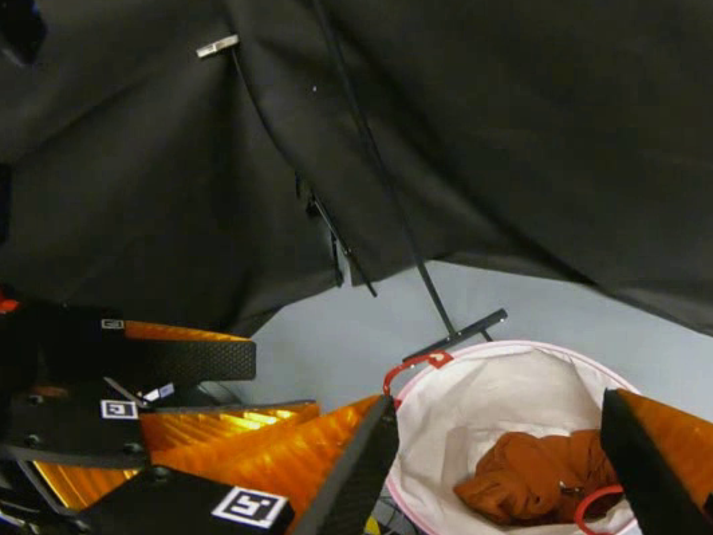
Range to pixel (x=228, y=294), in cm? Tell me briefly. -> Along the camera's viewing axis, pixel (x=228, y=294) is 140.4 centimetres out.
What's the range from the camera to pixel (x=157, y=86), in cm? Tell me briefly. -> Pixel (x=157, y=86) lies at roughly 91.6 centimetres from the camera.
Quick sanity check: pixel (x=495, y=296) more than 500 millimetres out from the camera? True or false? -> True
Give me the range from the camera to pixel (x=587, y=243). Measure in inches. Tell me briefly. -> From the viewpoint of this photo, pixel (x=587, y=243) is 30.6 inches away.
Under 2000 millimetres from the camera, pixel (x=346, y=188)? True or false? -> True
